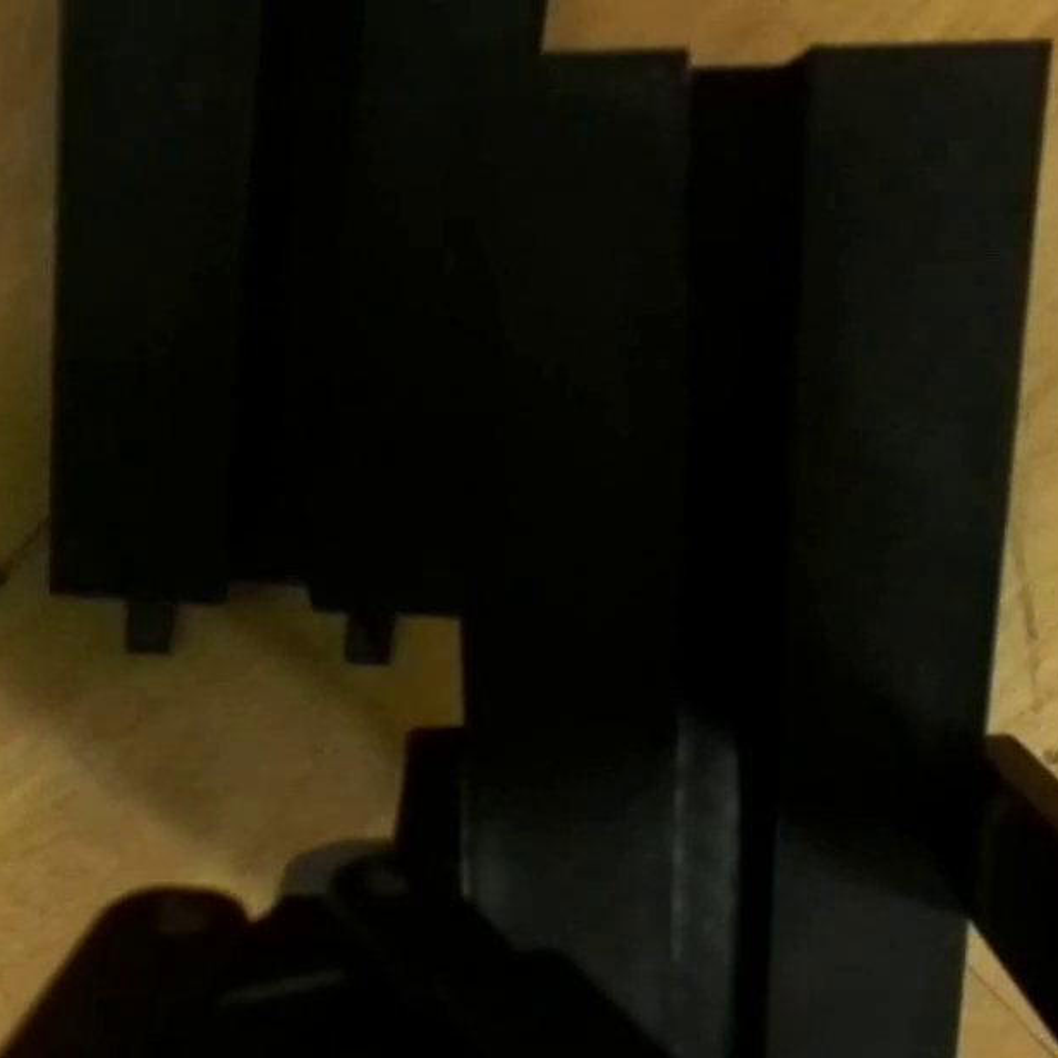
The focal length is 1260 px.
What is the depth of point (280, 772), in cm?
21.9
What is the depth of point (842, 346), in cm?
13.4
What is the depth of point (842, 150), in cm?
12.8
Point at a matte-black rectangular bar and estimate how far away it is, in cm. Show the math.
Position in the image: (160, 57)
Endpoints: (56, 296), (243, 301)
Size in the image = √((243 − 56)² + (301 − 296)²) = 187 px
Real size ≈ 2.6 cm
Depth = focal length × real size ÷ size in the image = 1260 × 2.6 ÷ 187 = 17.5 cm
